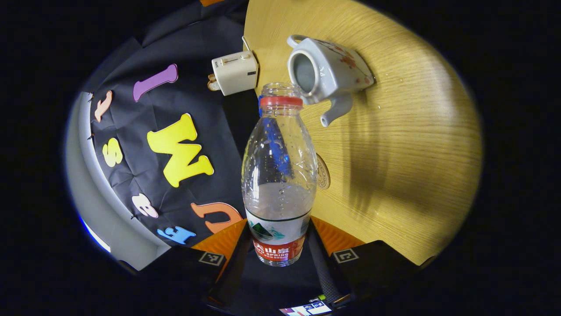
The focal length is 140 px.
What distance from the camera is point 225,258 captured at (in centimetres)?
6.2

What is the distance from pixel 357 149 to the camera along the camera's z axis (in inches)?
7.04

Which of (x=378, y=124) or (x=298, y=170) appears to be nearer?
(x=298, y=170)

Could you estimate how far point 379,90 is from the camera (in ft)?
0.33

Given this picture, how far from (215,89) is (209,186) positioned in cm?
55.7

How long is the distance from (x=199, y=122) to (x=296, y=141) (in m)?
0.65

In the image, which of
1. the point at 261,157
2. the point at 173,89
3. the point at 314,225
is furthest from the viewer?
the point at 173,89

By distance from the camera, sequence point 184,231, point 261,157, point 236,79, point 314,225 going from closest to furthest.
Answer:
point 261,157 → point 314,225 → point 236,79 → point 184,231

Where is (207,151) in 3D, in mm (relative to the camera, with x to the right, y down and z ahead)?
(-346, -54, 607)

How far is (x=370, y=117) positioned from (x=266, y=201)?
15.2 cm

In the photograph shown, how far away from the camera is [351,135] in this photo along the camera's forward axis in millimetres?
182

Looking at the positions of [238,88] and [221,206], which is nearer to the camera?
[238,88]

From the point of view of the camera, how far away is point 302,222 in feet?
0.33

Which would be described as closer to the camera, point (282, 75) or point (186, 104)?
point (282, 75)

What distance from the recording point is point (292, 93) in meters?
0.09

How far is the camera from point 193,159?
0.60 metres

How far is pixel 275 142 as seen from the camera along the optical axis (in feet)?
0.28

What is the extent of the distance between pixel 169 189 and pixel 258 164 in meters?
0.84

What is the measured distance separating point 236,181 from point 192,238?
26.05 inches

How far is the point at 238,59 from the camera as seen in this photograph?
1.097 feet

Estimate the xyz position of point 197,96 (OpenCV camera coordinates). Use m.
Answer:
(-0.398, -0.360, 0.527)

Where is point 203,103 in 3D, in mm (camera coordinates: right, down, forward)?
(-364, -313, 546)

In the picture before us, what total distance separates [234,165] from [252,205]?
1.913 feet
